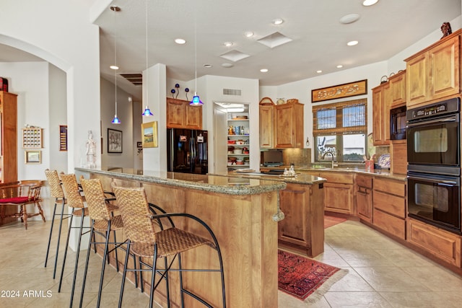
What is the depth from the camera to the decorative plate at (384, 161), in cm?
457.8
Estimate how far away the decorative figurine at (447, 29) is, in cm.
290.8
